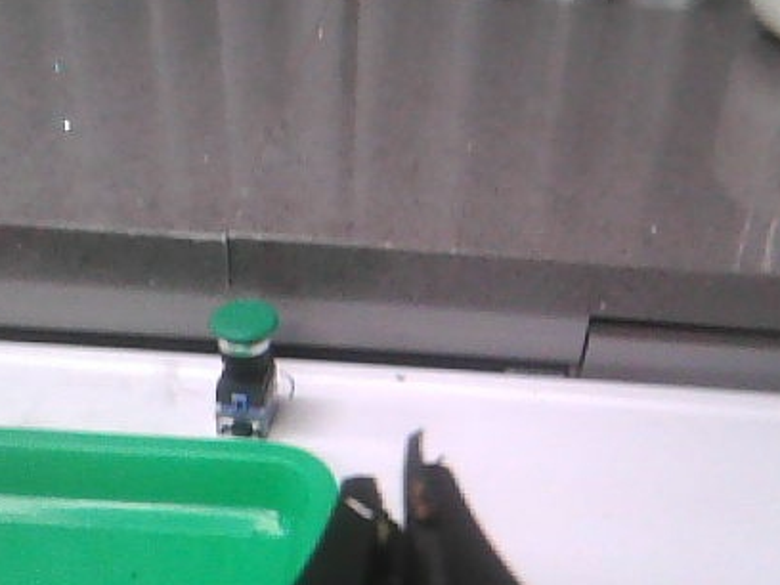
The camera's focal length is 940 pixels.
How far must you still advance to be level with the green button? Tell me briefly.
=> About 0.381 meters.
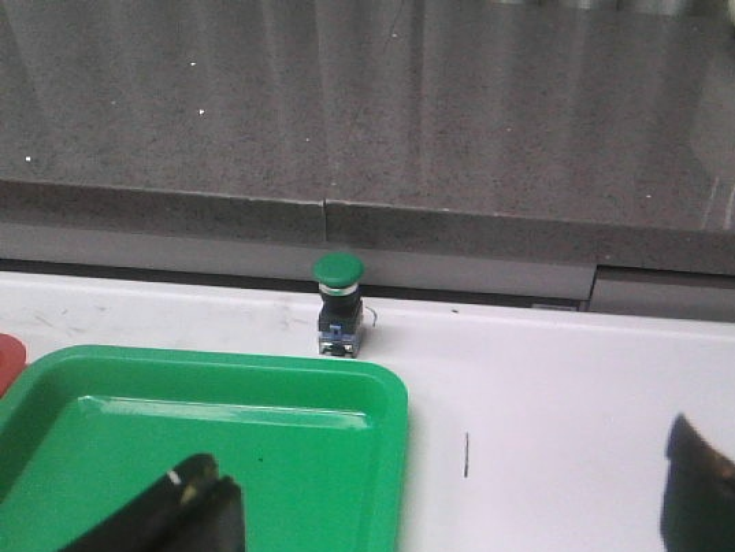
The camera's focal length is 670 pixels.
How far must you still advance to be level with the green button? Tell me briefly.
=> About 0.375 meters.
